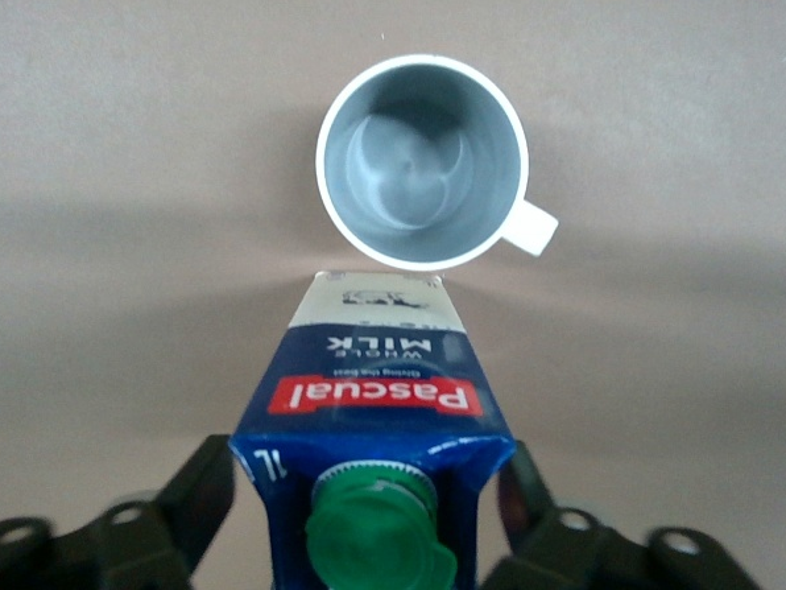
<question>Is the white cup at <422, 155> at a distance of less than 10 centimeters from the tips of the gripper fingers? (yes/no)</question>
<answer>no</answer>
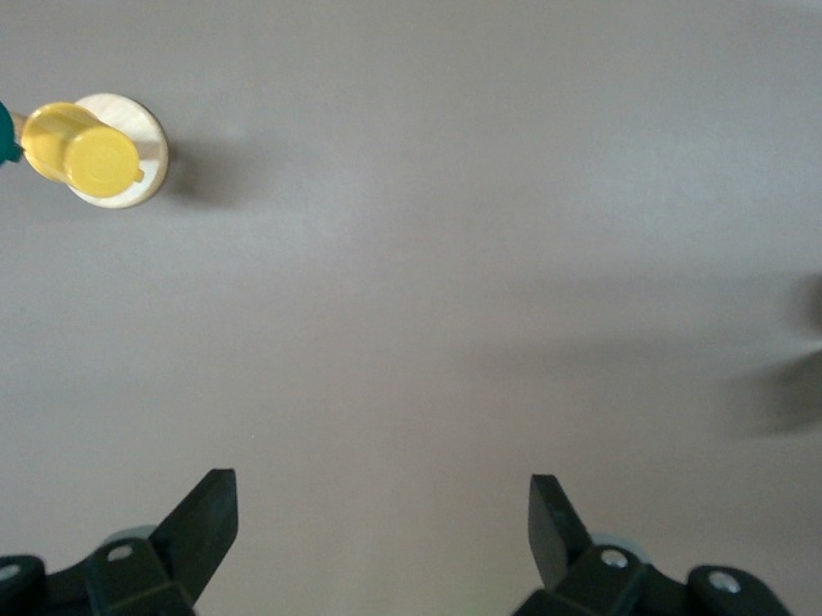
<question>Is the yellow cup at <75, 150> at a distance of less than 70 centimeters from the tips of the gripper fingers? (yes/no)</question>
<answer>yes</answer>
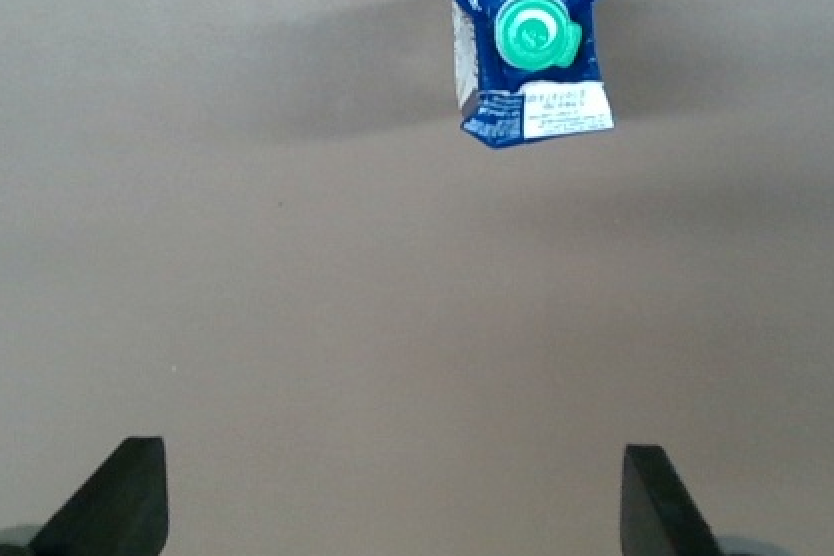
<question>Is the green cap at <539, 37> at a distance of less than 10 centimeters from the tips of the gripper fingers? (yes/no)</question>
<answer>no</answer>
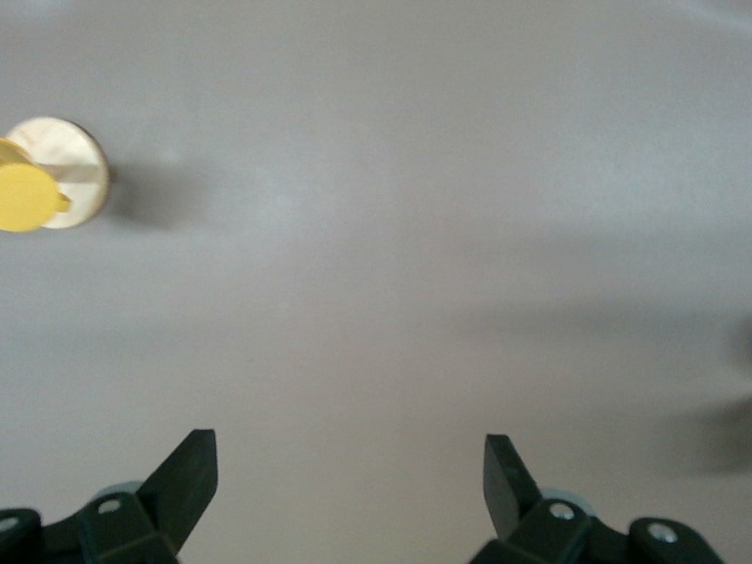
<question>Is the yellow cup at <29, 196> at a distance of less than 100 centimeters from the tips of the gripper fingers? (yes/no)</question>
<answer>yes</answer>
